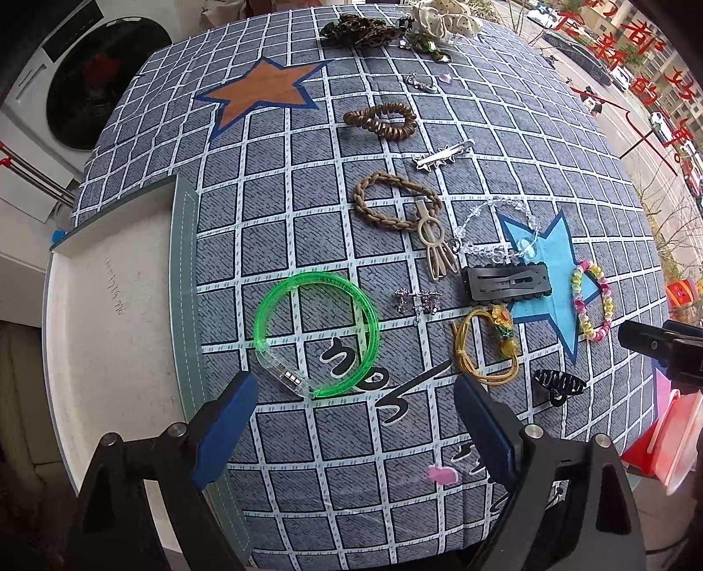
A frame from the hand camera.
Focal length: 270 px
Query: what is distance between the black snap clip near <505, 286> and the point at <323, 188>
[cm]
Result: about 15.0 cm
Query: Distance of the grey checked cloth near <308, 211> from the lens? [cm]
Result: about 18.4 cm
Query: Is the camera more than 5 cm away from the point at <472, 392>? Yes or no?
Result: yes
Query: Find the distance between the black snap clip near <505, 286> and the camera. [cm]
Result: about 17.2 cm
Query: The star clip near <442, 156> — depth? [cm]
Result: about 18.8 cm
